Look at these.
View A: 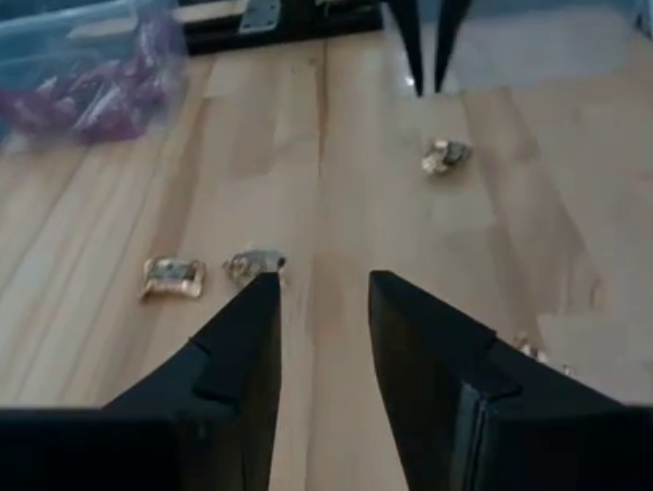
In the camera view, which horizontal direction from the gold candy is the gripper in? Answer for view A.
Right.
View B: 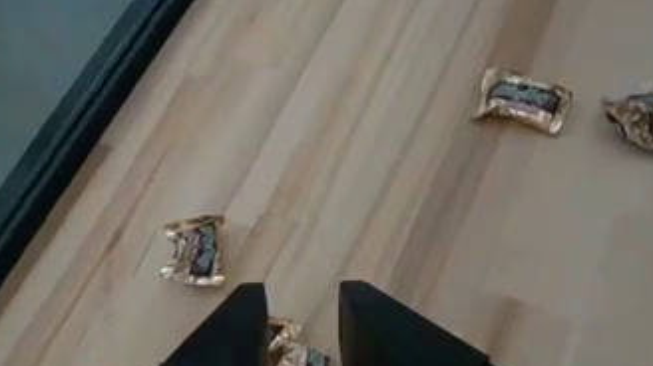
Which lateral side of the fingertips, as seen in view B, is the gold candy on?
Right.
